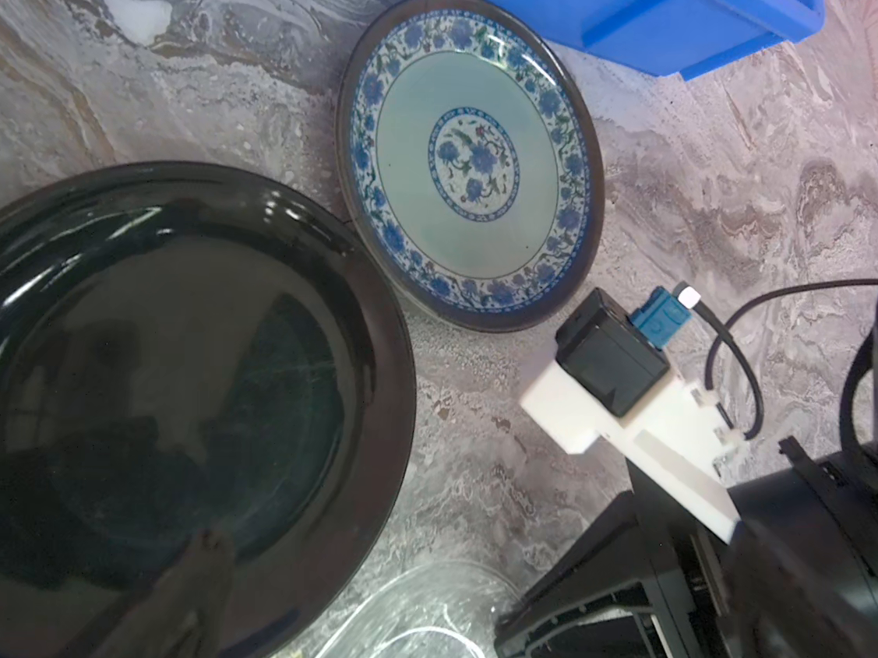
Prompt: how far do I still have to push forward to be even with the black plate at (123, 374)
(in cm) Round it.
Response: I'd say 7 cm.

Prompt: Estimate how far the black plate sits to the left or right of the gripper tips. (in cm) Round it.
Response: Something like 11 cm left.

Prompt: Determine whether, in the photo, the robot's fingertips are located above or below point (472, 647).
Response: In the photo, the robot's fingertips are above point (472, 647).

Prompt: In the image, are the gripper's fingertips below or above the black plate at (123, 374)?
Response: The gripper's fingertips appear below the black plate at (123, 374) in the image.

